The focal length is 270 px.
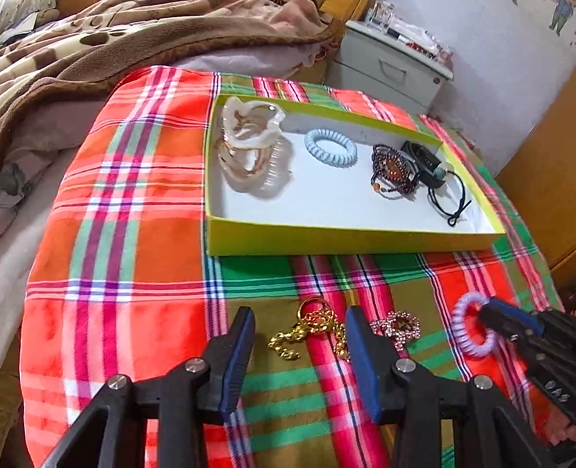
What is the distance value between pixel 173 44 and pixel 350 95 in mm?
339

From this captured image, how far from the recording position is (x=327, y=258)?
178 mm

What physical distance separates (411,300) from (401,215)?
8.2cm

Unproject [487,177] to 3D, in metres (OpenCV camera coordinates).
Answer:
(0.341, -0.102, 0.363)

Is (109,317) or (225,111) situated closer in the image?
(109,317)

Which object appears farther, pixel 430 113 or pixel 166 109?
pixel 430 113

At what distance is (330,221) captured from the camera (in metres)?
0.196

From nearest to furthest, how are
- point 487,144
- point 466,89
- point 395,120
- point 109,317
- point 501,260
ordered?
1. point 109,317
2. point 501,260
3. point 395,120
4. point 466,89
5. point 487,144

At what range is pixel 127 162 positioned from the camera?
179mm

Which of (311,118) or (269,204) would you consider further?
(311,118)

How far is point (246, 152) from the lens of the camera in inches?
7.75

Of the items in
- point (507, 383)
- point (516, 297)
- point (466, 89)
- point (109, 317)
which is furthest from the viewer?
point (466, 89)

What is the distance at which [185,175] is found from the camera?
188 millimetres

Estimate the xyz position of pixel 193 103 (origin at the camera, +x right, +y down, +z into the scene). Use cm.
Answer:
(-9.6, -13.2, 23.9)

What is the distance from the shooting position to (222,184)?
190 millimetres

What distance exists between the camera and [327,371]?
133mm

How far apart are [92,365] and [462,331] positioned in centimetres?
23.8

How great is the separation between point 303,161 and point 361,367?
18.3 cm

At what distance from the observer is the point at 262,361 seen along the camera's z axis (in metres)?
0.127

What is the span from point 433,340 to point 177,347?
0.539ft

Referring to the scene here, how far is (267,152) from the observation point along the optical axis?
18.3 centimetres

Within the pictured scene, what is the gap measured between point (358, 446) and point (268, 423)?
53 mm

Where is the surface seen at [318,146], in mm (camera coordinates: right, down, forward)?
(28, -81, 239)
